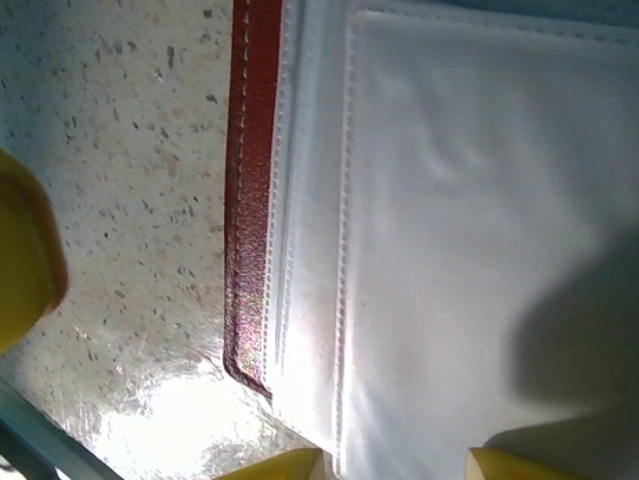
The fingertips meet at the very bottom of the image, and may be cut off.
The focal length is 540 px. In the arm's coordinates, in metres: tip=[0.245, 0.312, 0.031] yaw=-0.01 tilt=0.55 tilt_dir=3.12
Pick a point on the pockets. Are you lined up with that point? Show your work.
Pockets: pixel (523, 187)
Going straight down, the gripper lands at: (429, 431)
Offset right in the picture ≈ 0.013 m
Offset up in the picture ≈ 0.050 m
Picture right, in the arm's axes = (cos(yaw), sin(yaw)) = (cos(-0.01), sin(-0.01)) = (1.000, -0.010)
Picture up, in the arm's axes = (-sin(yaw), cos(yaw)) = (0.010, 1.000)
Move = offset right * picture right + offset up * picture up = 0.013 * (1.000, -0.010) + 0.050 * (0.010, 1.000) = (0.013, 0.050) m
Target = tip + move = (0.245, 0.312) + (0.013, 0.050) = (0.258, 0.362) m
Distance to move = sqrt(0.013^2 + 0.050^2) = 0.052 m
Lined up (within 0.02 m)? 0.052 >= 0.02, so no
